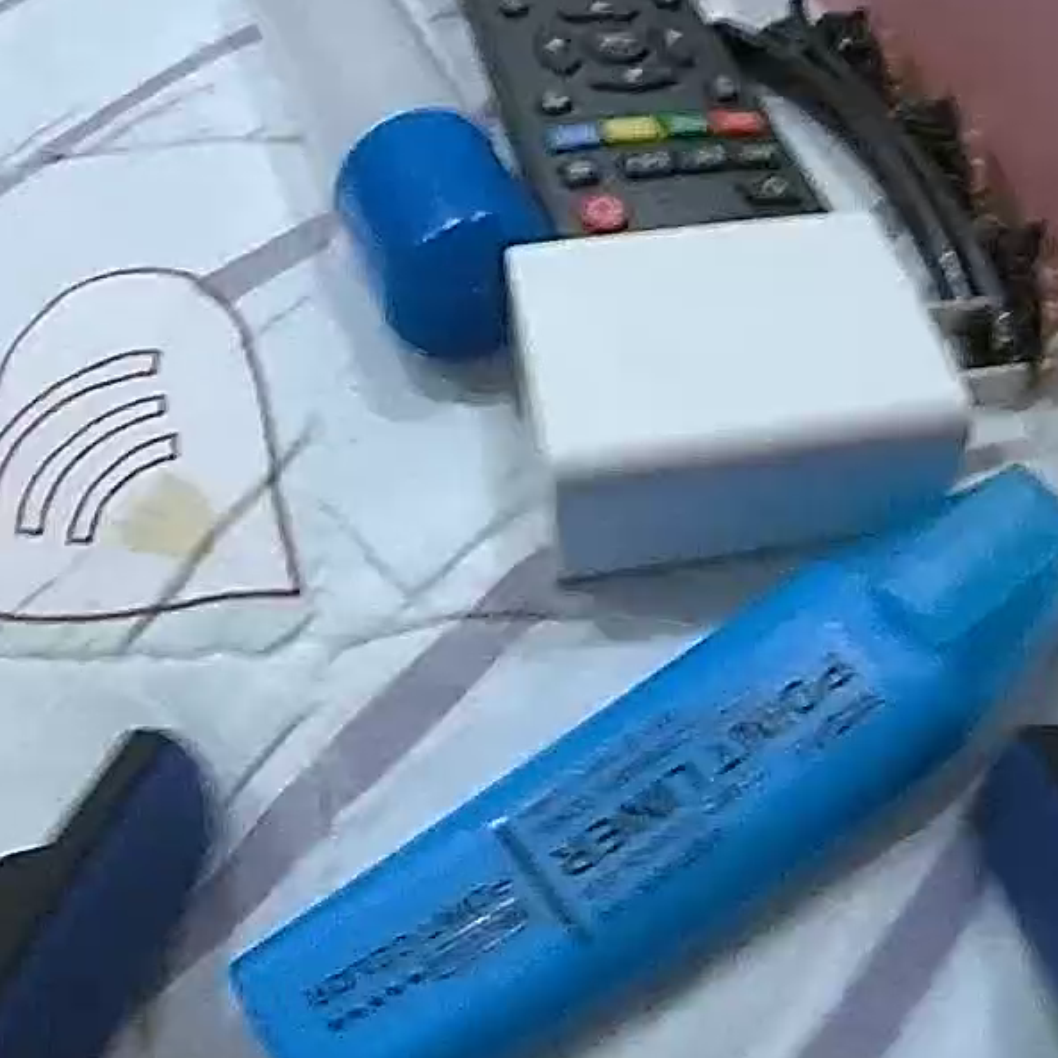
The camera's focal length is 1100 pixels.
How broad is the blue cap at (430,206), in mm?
24 mm

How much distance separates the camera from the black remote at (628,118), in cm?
17.2 cm

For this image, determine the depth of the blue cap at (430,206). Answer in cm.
14.4 cm

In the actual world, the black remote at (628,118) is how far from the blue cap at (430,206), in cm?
4.4 cm

